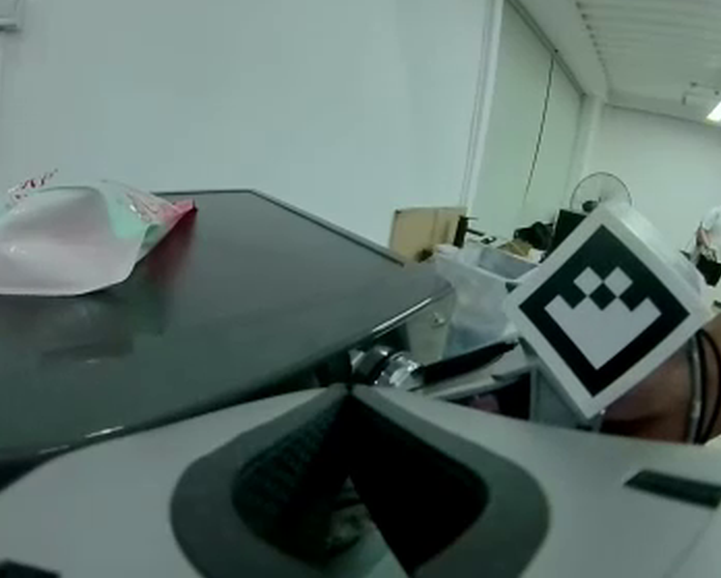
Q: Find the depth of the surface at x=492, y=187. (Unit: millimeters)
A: 2107 mm, roughly.
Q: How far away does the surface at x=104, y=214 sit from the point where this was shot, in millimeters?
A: Roughly 171 mm.
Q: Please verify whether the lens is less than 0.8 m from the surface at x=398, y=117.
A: no
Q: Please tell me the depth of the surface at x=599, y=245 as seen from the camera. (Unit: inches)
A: Close to 4.4 in.
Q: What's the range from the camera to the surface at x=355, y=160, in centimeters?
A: It's about 106.4 cm away.
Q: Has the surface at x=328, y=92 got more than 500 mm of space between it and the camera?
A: yes
